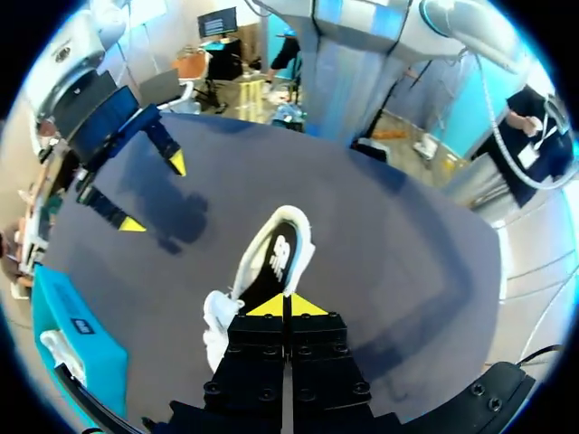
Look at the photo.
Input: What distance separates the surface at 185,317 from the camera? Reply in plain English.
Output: In camera coordinates, the surface at 185,317 has a depth of 27.7 cm.
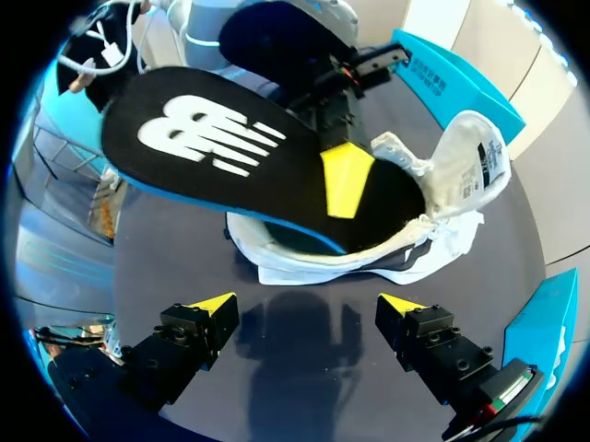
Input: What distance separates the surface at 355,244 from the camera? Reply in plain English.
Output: In camera coordinates, the surface at 355,244 has a depth of 11.9 cm.
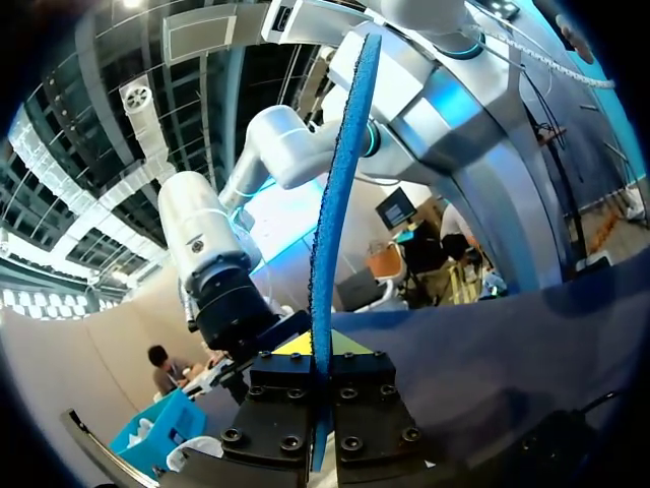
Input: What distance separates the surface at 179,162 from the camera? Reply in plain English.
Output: In camera coordinates, the surface at 179,162 has a depth of 395.0 cm.
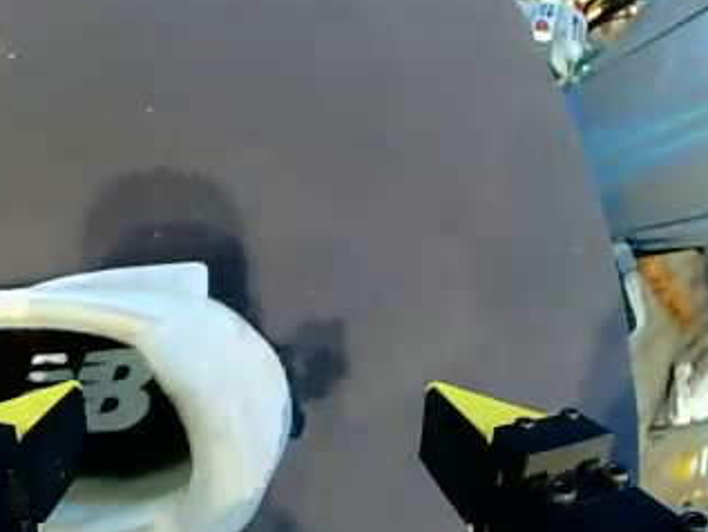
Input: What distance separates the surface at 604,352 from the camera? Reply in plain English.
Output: In camera coordinates, the surface at 604,352 has a depth of 28.1 cm.
